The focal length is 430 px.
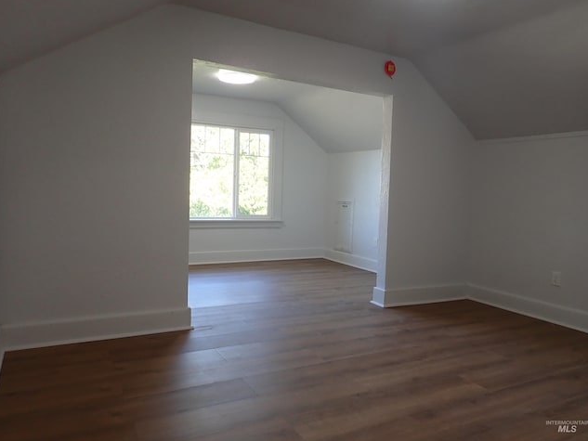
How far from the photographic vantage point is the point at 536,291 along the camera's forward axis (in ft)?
12.9

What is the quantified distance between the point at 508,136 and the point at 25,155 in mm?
4039

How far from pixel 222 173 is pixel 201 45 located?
131 inches

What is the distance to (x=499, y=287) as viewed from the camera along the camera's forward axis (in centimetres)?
429

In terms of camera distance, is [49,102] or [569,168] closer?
[49,102]

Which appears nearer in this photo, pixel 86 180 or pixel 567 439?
pixel 567 439

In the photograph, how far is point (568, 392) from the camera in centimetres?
240

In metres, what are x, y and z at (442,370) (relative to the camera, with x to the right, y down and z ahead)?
(0.91, 0.92, 2.64)

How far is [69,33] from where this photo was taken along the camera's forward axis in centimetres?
252

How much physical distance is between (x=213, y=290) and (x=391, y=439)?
293cm

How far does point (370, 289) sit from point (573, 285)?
1910 millimetres

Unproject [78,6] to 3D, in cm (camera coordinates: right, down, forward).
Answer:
(-108, -107, 214)

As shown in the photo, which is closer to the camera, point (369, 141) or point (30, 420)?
point (30, 420)

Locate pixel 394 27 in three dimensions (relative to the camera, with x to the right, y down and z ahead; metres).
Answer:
(0.77, -1.49, 3.30)

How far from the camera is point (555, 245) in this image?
12.5 ft

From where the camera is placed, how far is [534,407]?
7.28 ft

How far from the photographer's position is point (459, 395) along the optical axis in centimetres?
231

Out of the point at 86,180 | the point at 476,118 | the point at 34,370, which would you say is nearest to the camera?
the point at 34,370

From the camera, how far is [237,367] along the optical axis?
2575 mm

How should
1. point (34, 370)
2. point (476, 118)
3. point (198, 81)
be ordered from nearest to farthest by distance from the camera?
point (34, 370)
point (476, 118)
point (198, 81)

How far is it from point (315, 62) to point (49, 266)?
252 cm

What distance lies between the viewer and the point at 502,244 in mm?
4260

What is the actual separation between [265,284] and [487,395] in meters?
2.90
